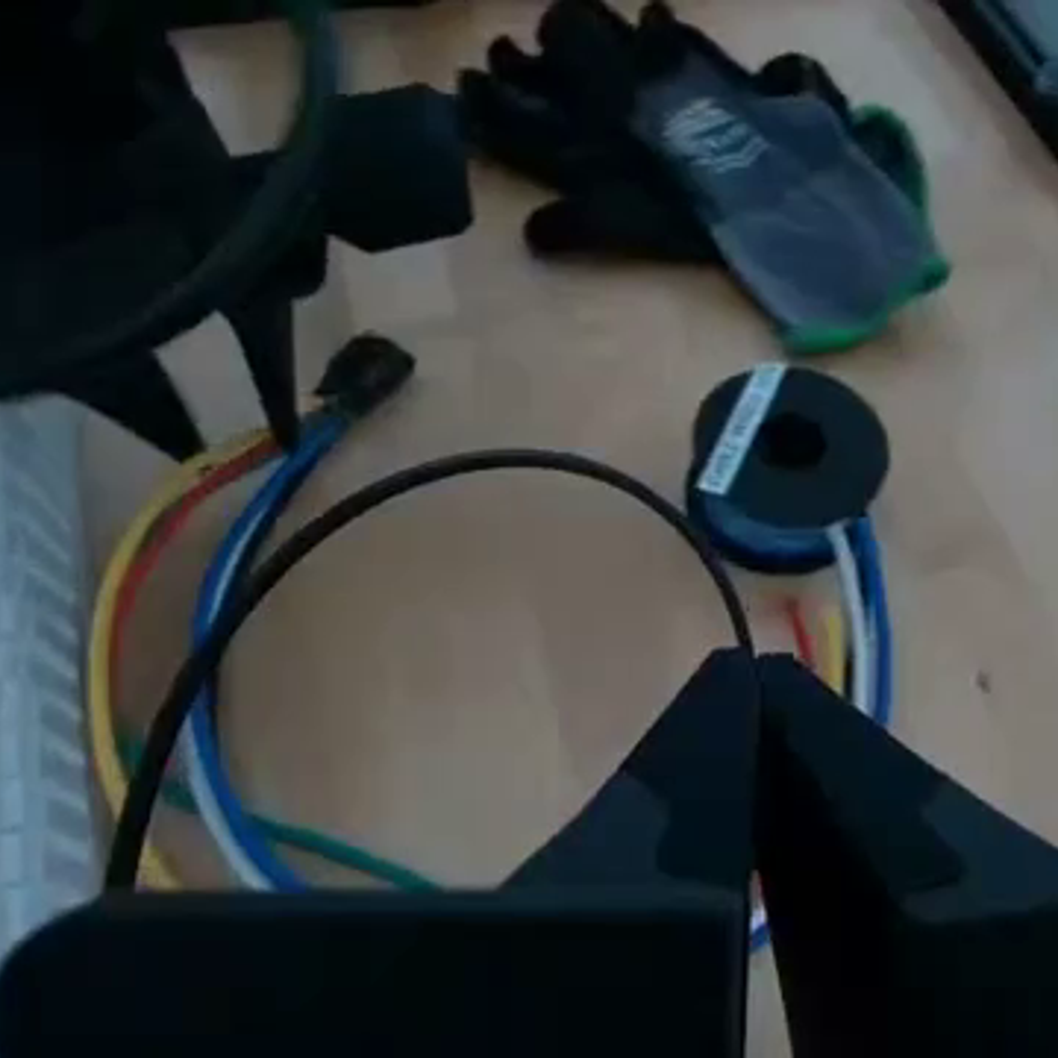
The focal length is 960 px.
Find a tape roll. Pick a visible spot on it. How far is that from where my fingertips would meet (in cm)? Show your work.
Where the fingertips would meet: at (754, 694), depth: about 10.9 cm
Tape roll: at (786, 474), depth: about 33.1 cm
Forward = object depth - fingertip depth = 33.1 - 10.9 = 22.2 cm
Right of the fingertips: about 3.2 cm
Down from the fingertips: about -3.8 cm
Total distance = sqrt(forward^2 + right^2 + down^2) = sqrt(22.2^2 + 3.2^2 + (-3.8)^2) = 22.7 cm
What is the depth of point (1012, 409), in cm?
39.7
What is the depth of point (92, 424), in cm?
35.8
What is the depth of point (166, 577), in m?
0.329
